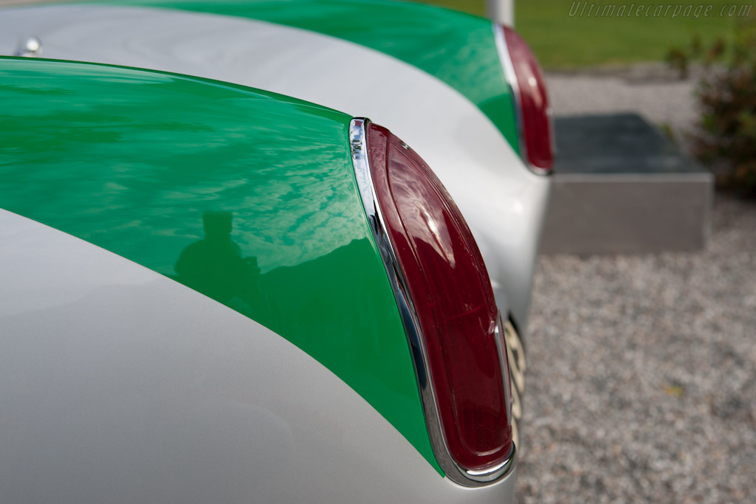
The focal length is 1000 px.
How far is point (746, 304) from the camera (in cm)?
183.9
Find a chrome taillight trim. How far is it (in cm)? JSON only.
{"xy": [413, 320], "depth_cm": 68.7}
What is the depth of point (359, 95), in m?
0.970
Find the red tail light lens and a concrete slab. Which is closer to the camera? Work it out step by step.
Red tail light lens: pixel (445, 302), depth ≈ 70.9 cm
Concrete slab: pixel (624, 190), depth ≈ 196.0 cm
Compare the depths: 70.9 < 196.0
Closer to the camera: red tail light lens
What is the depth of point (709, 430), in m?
1.413
